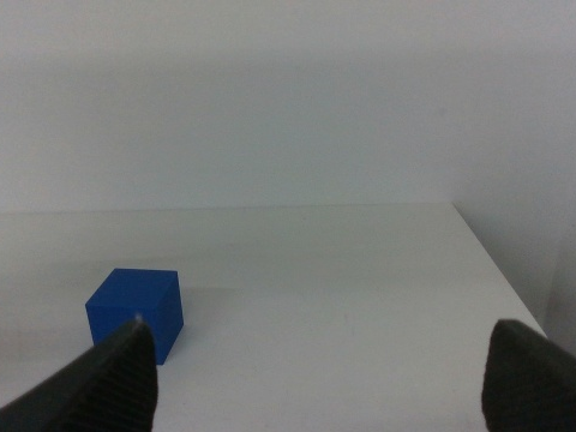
Compute the depth of point x=335, y=409 in camera coordinates. Report lengths in centimeters. Answer: Close to 36.2 cm.
Work out how far point x=257, y=289 is from the camera's viewpoint. Report lengths in centimeters. Answer: About 49.2 cm.
Where along the depth axis is point x=60, y=390, counting from the camera (centimeters)? Answer: The depth is 8.6 cm.
Depth comparison between point x=4, y=83 and point x=327, y=327: which is farther? Answer: My answer is point x=4, y=83.
Give me the range from the camera to point x=225, y=45. Report lengths in centimeters. Answer: Estimated at 58.3 cm.
Give an estimate of the distance between point x=335, y=409 and point x=225, y=45. Report lengths in centimeters. Answer: It's about 39.5 cm.
What's the spatial distance between point x=327, y=327 and point x=60, y=390 (centimeters)? Answer: I'd say 36.7 cm.
